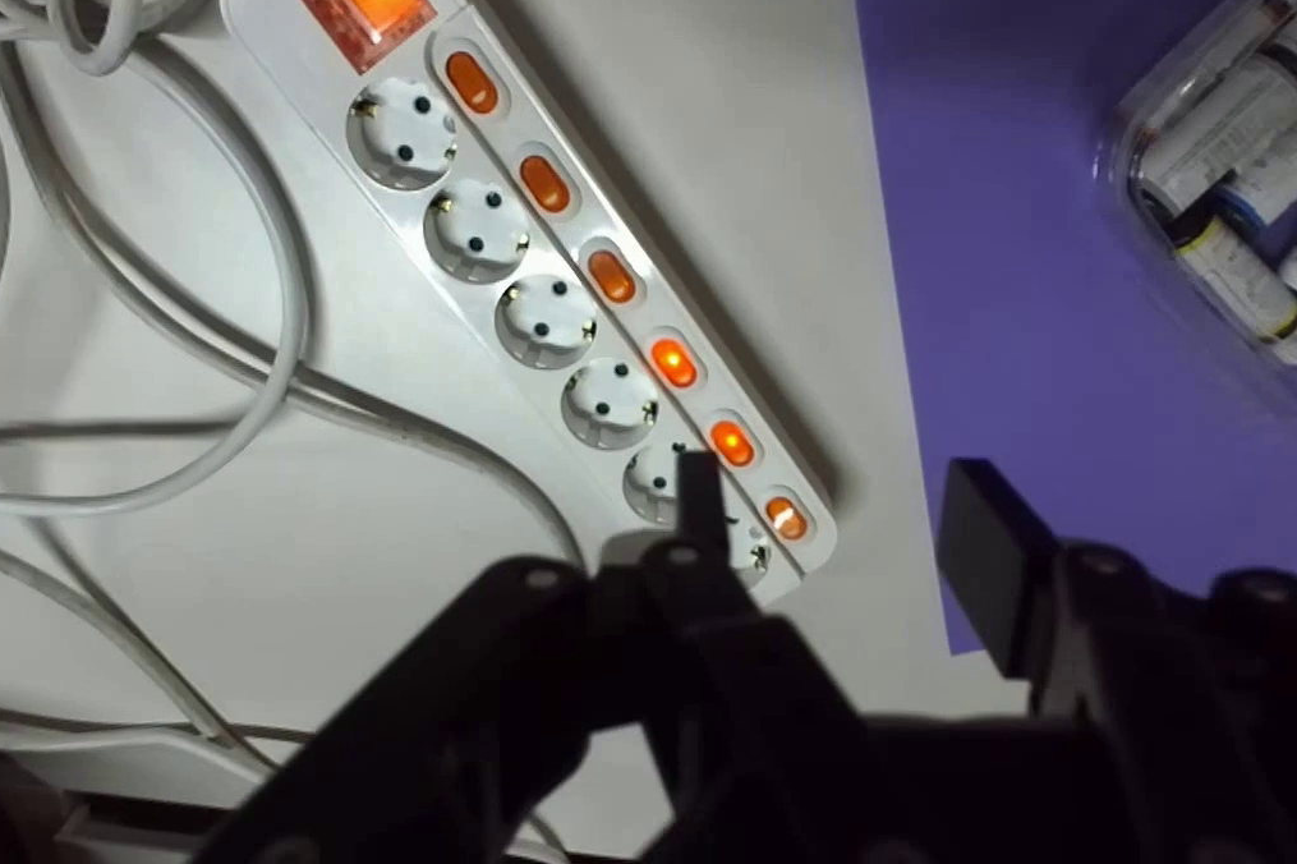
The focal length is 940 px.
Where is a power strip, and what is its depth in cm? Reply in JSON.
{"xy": [359, 18], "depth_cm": 32.0}
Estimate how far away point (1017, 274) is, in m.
0.393
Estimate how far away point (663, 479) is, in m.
0.407
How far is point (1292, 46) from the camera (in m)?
0.319
